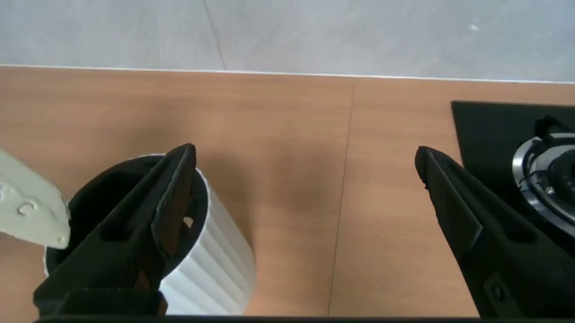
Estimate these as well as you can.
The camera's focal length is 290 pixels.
camera to the surface at 300,305 distance pls
0.38 m, roughly.
Could you estimate how far the surface at 218,233 is from the camera?
It's 0.29 m away.
distance camera the surface at 499,150
I'd say 0.50 m.
At what distance from the camera does the surface at 410,100 appear?
It's about 0.60 m away.
What's the camera's distance to the surface at 389,225?
That's 0.44 m.
